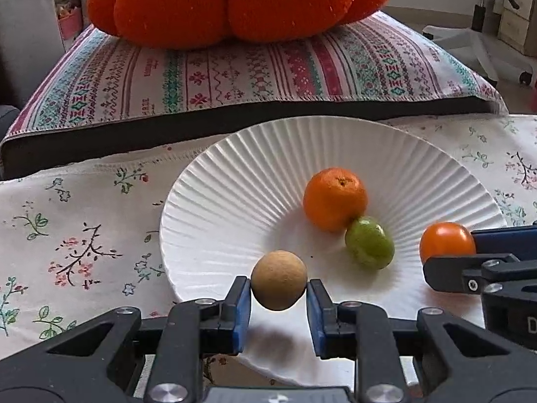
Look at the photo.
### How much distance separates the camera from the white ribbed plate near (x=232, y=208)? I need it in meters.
Its depth is about 0.232 m.

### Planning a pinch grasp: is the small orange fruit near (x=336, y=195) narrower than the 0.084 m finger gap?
Yes

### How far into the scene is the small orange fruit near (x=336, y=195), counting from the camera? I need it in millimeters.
About 223 mm.

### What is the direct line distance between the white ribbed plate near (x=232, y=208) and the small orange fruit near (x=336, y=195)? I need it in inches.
The distance is about 2.6 in.

